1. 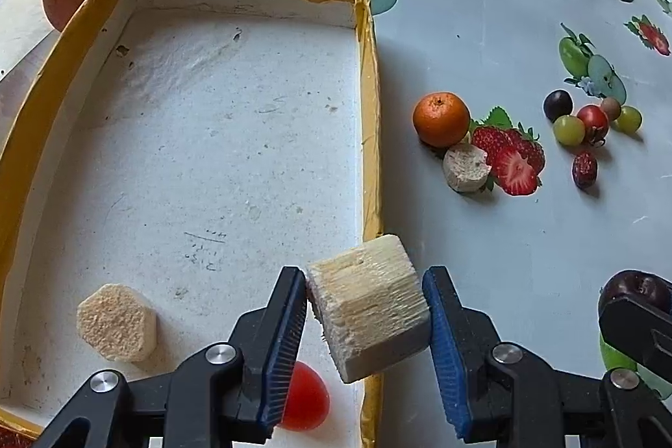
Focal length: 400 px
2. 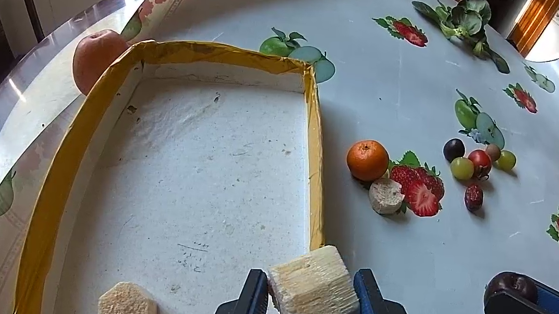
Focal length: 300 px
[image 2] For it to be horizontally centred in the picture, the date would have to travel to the left.
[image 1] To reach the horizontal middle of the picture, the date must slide left.
